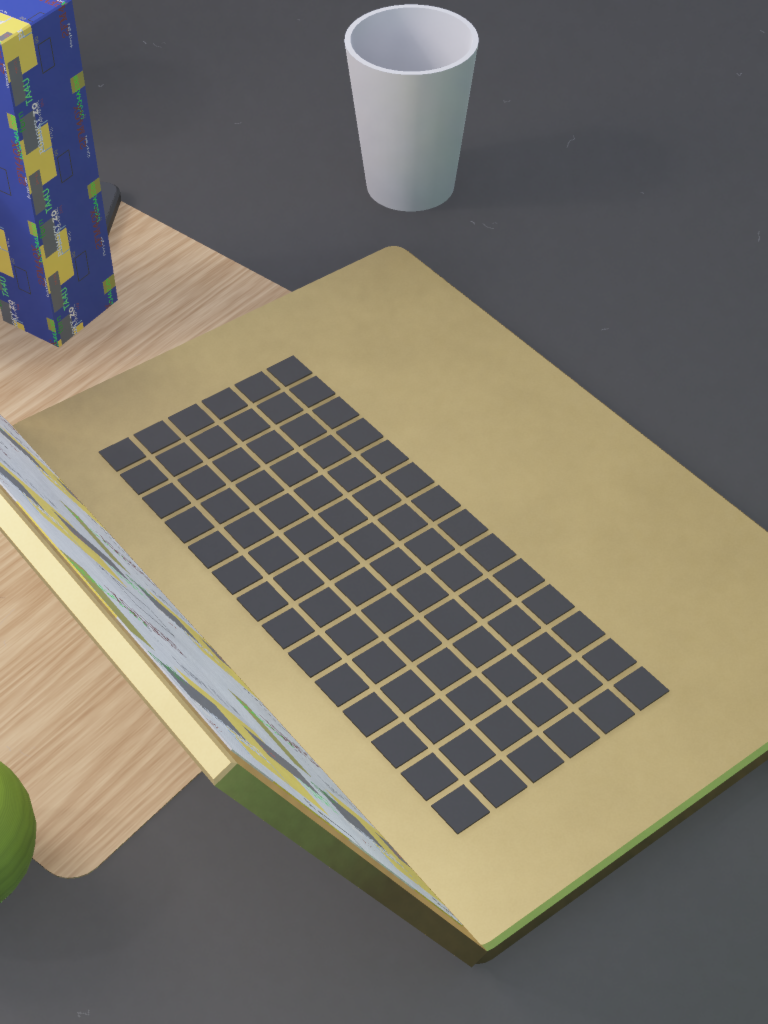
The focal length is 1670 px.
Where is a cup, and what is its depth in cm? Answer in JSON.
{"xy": [411, 104], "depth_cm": 87.1}
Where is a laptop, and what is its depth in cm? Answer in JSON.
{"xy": [407, 594], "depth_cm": 71.6}
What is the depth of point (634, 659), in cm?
69.0
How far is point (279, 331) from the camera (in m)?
0.84
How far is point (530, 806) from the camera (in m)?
0.64
